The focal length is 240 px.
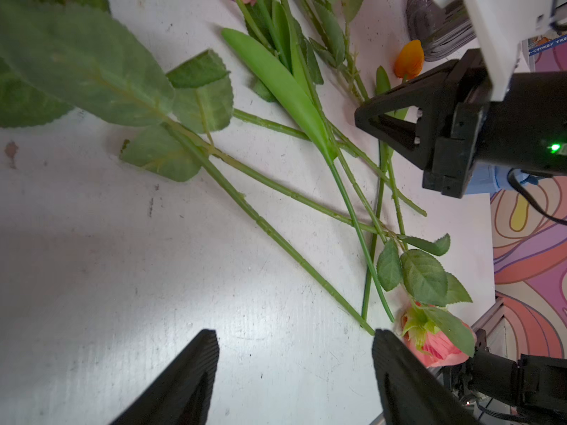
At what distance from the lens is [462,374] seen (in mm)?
376

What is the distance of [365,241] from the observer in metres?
0.252

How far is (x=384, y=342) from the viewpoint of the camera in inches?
3.33

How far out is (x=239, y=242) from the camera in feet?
0.548

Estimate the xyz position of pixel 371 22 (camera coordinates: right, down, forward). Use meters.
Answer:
(0.105, -0.213, 0.275)

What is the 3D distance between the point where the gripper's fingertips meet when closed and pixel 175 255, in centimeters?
8.6

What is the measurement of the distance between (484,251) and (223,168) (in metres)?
0.615

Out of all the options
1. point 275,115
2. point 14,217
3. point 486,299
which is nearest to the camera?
point 14,217

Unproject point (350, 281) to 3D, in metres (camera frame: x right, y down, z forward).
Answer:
(0.068, 0.065, 0.237)

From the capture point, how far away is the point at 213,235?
157 mm

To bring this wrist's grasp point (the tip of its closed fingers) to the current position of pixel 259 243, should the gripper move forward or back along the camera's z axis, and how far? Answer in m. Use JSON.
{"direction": "forward", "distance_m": 0.081}

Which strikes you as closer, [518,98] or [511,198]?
[518,98]

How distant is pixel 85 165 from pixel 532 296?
84.9cm

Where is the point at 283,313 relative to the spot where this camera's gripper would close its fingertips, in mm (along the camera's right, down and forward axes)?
(-4, 25, 92)

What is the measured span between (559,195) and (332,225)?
647 millimetres

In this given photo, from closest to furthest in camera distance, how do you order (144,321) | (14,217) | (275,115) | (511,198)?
(14,217)
(144,321)
(275,115)
(511,198)

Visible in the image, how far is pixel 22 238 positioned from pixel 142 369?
82mm

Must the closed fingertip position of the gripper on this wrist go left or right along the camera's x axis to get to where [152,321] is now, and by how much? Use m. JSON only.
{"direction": "left", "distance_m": 0.077}

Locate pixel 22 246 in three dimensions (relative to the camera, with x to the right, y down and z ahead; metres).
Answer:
(-0.112, 0.014, 0.108)

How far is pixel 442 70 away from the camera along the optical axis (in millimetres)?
174

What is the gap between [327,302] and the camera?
0.710ft

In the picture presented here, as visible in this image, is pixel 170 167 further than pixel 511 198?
No

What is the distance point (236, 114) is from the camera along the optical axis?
0.540 feet

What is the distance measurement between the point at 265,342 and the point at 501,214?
0.720m

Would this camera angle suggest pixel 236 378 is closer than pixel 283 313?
Yes

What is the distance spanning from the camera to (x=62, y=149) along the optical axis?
0.115 metres
